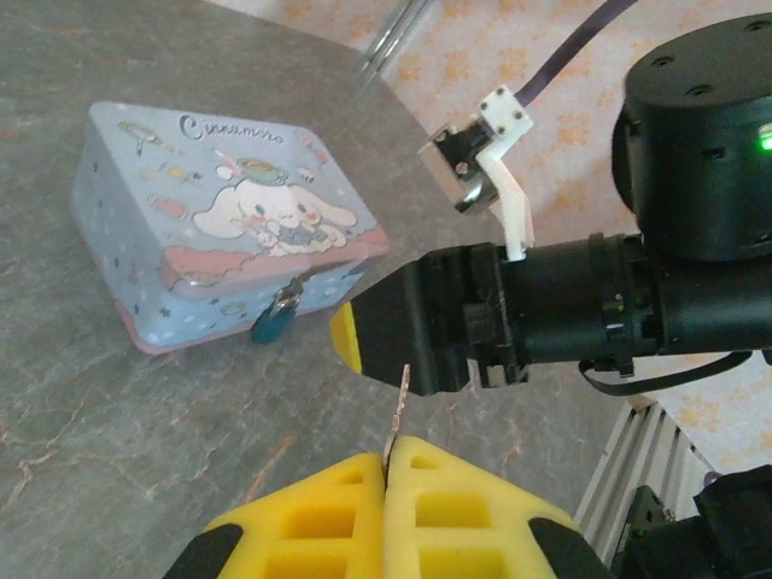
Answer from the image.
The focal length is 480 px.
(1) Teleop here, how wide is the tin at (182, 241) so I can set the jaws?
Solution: 18.3 cm
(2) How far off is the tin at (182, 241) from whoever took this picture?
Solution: 23.8 cm
